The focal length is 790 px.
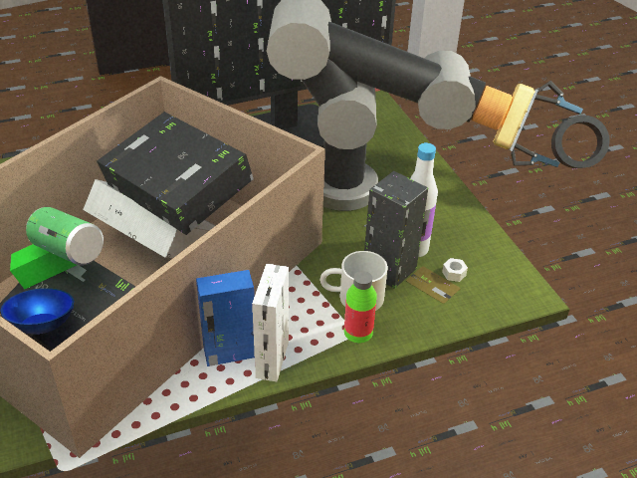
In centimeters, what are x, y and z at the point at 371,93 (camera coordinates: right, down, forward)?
(10.2, -27.8, 149.7)

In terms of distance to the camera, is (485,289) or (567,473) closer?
(485,289)

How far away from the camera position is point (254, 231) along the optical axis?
4.230ft

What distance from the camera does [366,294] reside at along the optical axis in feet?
4.15

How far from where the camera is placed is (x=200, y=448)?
223.0 centimetres

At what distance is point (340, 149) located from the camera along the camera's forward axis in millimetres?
1525

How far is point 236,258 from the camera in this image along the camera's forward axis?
4.193 ft

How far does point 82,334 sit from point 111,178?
396 mm

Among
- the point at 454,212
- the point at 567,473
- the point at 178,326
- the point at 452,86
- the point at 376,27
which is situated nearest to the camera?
the point at 178,326

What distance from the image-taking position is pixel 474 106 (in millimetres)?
1514

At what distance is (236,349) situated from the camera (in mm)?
1271

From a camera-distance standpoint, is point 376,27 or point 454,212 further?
point 376,27

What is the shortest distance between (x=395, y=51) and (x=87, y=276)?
0.69 metres

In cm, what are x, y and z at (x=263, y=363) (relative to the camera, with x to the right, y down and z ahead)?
(-8.7, 19.7, 123.7)

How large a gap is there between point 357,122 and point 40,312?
0.65 meters

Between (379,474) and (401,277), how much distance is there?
95.4cm

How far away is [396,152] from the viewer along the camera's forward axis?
1.75 meters

